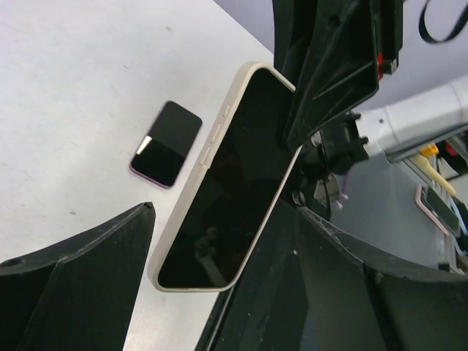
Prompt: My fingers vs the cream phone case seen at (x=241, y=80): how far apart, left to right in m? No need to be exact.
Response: 0.01 meters right.

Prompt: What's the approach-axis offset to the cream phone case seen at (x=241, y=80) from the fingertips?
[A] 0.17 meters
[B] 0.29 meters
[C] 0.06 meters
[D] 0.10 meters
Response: C

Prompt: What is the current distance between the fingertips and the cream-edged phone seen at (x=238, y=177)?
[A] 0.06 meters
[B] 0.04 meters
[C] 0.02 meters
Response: B

